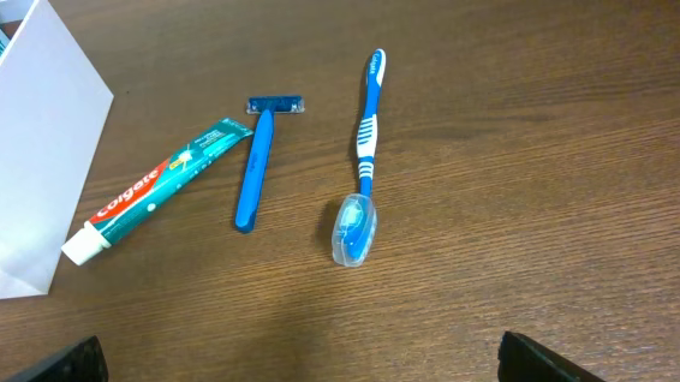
After releasing the blue plastic razor at 264,106, which way in the camera image should the wrist move to get to the toothpaste at 118,218, right or left?
=> left
To start with the leftmost of the two items in the image, which should the arm pick up, the toothpaste at 118,218 or the blue-and-white toothbrush at 352,230?
=> the toothpaste
Tearing strips off a print of this image starting at its top, which of the blue plastic razor at 264,106 or the toothpaste at 118,218 is torn away first?
=> the blue plastic razor
If a loop walks image rows from top to bottom, which of the blue-and-white toothbrush at 352,230 or the blue plastic razor at 264,106 does it hit first?
=> the blue plastic razor
